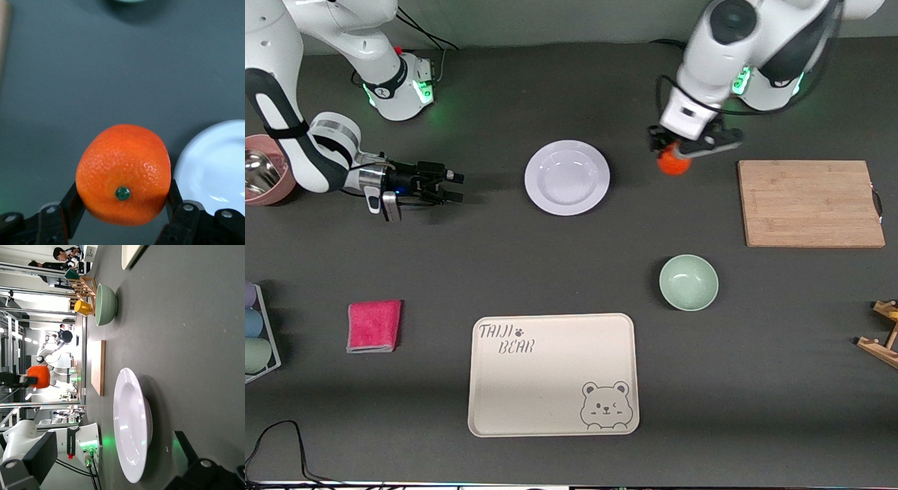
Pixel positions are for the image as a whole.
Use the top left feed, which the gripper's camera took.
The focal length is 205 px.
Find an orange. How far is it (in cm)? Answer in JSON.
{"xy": [123, 174], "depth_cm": 11.6}
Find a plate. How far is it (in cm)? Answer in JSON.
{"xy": [235, 168], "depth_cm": 39.1}
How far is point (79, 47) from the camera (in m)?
0.337
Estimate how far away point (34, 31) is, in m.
0.329
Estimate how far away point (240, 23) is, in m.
0.346
